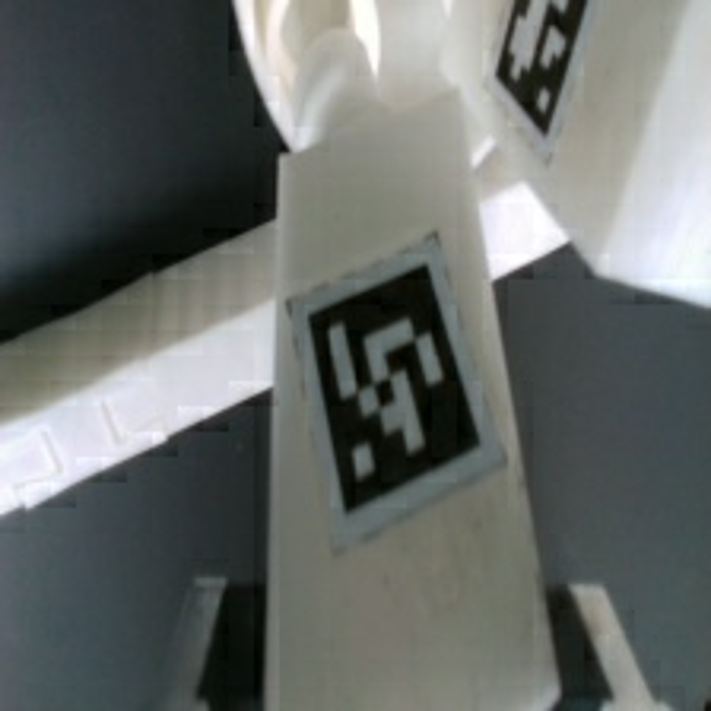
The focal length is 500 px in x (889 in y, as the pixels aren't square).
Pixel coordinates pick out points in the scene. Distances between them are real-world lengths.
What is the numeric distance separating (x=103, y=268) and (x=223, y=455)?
67 mm

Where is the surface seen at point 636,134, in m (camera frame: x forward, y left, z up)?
(0.100, -0.055, 0.024)

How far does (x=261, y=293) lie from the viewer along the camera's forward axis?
167mm

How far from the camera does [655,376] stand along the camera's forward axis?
0.849 ft

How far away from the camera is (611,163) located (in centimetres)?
10.4

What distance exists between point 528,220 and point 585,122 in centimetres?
6.4

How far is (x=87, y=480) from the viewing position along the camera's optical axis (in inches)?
8.31

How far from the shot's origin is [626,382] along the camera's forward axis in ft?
0.84

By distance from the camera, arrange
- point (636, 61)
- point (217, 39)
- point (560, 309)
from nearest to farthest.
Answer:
point (636, 61) → point (217, 39) → point (560, 309)

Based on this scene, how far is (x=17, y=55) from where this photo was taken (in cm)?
15.1

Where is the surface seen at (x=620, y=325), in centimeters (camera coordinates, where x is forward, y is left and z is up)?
(24.1, -12.4, 0.7)

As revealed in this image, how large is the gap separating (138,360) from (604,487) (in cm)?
24.5

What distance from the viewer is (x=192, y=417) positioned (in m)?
0.17

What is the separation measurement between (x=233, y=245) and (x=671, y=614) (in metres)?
0.34

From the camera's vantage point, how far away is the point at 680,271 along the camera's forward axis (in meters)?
0.11

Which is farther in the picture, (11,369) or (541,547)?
(541,547)

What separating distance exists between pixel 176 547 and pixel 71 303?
0.08m

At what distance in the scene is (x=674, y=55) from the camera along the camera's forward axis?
0.09 meters

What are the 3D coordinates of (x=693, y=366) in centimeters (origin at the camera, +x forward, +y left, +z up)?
(26.3, -17.4, -0.5)

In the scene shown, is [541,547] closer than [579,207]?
No

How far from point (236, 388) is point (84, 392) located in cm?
4.7

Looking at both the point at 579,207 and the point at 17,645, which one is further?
the point at 17,645

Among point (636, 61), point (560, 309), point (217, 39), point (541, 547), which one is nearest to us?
point (636, 61)
